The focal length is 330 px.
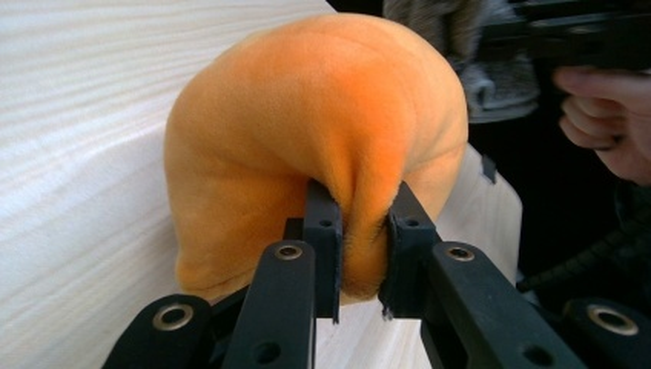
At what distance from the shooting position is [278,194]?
100 mm

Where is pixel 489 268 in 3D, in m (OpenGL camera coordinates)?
(0.032, -0.016, -0.065)

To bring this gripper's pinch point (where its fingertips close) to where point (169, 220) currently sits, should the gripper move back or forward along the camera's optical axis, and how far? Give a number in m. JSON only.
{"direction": "forward", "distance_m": 0.051}

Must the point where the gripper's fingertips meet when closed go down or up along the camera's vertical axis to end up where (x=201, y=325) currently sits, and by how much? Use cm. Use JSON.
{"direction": "down", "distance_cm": 1.6}

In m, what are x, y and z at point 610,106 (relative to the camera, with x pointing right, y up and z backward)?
(0.186, 0.051, -0.216)

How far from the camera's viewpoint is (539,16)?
8.83 inches

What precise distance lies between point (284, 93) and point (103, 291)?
11.6 cm

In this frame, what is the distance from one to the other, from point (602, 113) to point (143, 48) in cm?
30.8

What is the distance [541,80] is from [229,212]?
0.770 ft

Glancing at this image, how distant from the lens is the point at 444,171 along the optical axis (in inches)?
4.47

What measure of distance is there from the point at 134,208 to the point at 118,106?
0.212 feet

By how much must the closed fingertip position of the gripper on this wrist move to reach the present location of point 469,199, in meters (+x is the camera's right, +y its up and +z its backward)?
(0.140, -0.007, -0.233)

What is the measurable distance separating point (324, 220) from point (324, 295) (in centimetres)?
1.8

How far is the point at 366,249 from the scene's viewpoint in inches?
3.37

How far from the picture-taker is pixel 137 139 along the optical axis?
18.0cm

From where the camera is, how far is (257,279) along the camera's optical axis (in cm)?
6.2

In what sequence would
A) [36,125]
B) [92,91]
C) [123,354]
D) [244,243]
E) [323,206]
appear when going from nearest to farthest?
[123,354] → [323,206] → [244,243] → [36,125] → [92,91]

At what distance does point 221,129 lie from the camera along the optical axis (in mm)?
88

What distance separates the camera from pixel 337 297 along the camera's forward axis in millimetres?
80

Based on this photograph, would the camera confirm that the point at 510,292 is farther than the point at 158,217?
No

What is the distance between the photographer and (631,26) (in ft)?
0.581

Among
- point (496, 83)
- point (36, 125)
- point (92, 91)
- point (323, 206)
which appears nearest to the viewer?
point (323, 206)

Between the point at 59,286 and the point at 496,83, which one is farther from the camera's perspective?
the point at 496,83

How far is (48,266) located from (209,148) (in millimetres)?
94

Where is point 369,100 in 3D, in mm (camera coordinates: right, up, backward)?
(10, 19, -76)

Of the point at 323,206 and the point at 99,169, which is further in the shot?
the point at 99,169

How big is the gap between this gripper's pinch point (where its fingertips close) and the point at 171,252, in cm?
9.6
